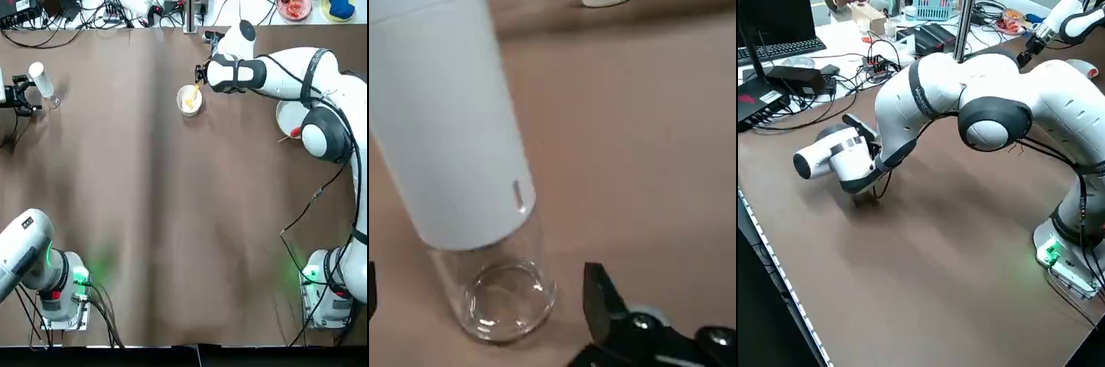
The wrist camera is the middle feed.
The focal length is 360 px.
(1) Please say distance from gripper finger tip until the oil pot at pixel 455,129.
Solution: Around 6.6 cm
